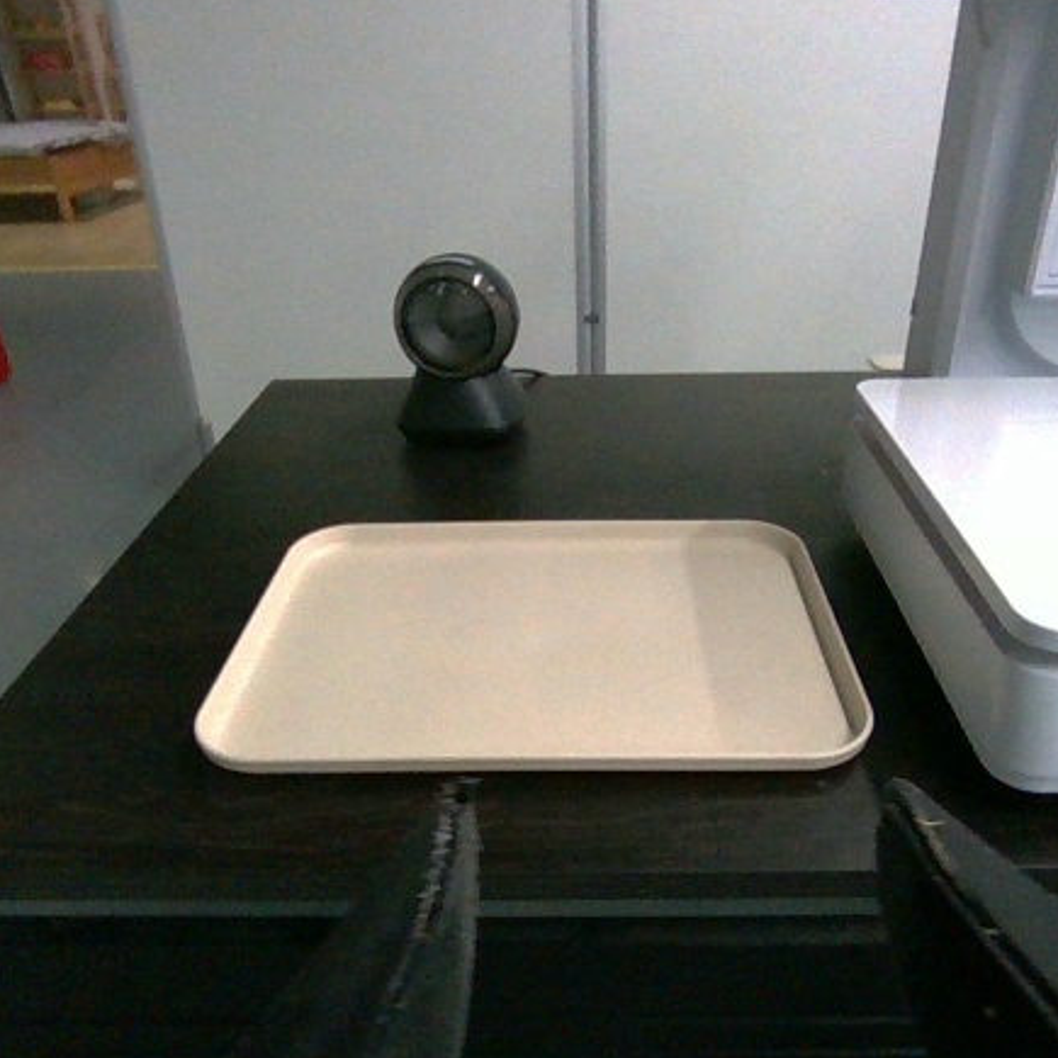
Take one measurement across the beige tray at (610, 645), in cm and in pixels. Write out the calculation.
True size ≈ 30.3 cm
Endpoints: (234, 648), (842, 644)
Size in the image = sqrt((842 - 234)^2 + (648 - 644)^2) = 608 px
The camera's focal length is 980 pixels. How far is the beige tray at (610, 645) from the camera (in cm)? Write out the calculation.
Depth = focal length * true size / size in the image = 980 * 30.3 / 608 = 48.8 cm
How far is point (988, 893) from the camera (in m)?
0.078
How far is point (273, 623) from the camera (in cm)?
52.7
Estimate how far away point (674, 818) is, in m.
0.401
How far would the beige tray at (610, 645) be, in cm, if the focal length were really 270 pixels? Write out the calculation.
Depth = focal length * true size / size in the image = 270 * 30.3 / 608 = 13.5 cm
